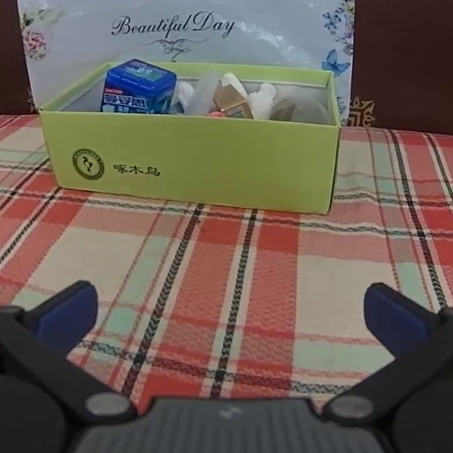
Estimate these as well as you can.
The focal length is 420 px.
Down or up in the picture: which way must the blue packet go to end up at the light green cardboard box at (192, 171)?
Down
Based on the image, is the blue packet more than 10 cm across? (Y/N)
N
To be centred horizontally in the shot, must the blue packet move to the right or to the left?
Right
